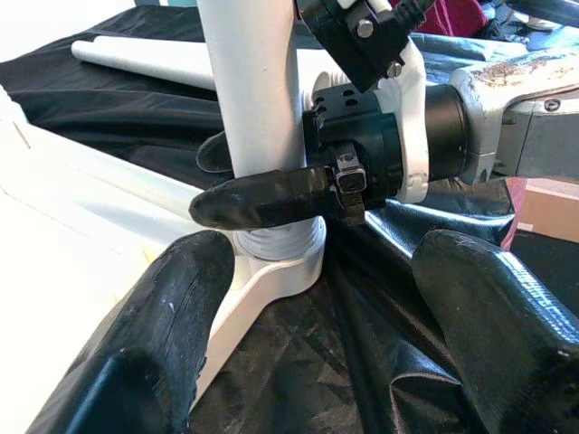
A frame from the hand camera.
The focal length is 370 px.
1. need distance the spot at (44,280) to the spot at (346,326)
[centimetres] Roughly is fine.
18 cm.
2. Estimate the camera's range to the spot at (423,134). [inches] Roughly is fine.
6 in.
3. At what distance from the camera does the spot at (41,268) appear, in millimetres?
227 mm.
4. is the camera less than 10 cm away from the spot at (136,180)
No.
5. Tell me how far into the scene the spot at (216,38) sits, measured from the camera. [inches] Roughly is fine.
5 in.
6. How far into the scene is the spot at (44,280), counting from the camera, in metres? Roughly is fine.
0.22 m.
